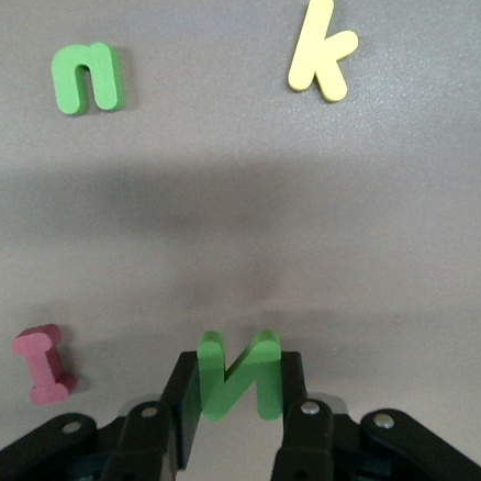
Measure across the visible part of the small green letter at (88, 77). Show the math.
Actual size ≈ 2.5 cm
Edges: (54, 82), (121, 74)
Size in the image = √((121 - 54)² + (82 - 74)²) = 67 px
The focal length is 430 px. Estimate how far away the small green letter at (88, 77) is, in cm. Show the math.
Depth = focal length × actual size / size in the image = 430 × 2.5 / 67 = 16.0 cm
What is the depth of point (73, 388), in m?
0.18
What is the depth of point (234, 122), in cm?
16.3
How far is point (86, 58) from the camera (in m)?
0.15
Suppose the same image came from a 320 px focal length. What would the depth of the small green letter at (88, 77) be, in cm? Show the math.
Depth = focal length × actual size / size in the image = 320 × 2.5 / 67 = 11.9 cm
